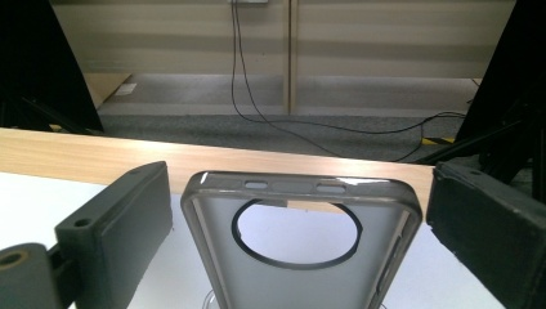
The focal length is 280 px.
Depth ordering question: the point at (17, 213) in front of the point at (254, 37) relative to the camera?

yes

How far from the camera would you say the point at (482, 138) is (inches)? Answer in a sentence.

In camera coordinates, the point at (482, 138) has a depth of 42.0 in.

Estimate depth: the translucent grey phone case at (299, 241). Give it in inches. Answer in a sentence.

The camera is separated from the translucent grey phone case at (299, 241) by 10.0 in.

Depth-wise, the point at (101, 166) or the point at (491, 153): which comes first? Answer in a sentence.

Between the point at (101, 166) and the point at (491, 153), the lens is nearest to the point at (101, 166).

